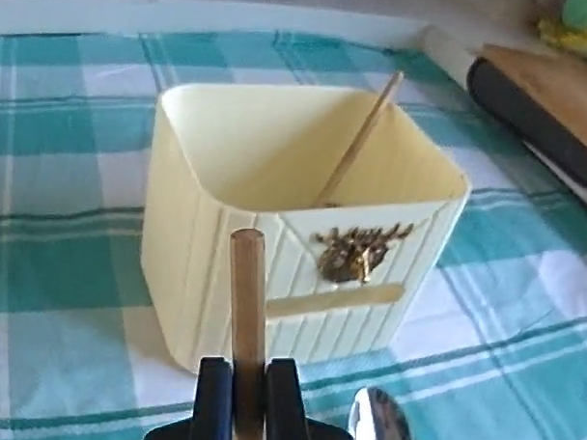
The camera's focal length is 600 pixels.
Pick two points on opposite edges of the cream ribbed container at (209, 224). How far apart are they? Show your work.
Real size ≈ 17.8 cm
Opposite edges: (302, 362), (306, 85)
Size in the image = √((306 - 302)² + (362 - 85)²) = 277 px
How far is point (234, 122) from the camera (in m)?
0.38
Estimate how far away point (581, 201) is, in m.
0.60
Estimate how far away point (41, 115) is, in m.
0.53
